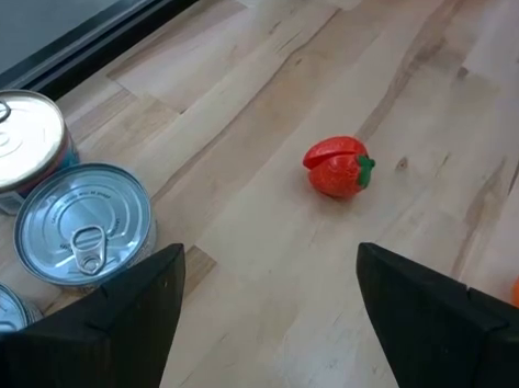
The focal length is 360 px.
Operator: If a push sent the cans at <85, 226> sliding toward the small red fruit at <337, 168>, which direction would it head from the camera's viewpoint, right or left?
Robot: right
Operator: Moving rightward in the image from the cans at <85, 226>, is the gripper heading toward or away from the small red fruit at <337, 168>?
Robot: toward
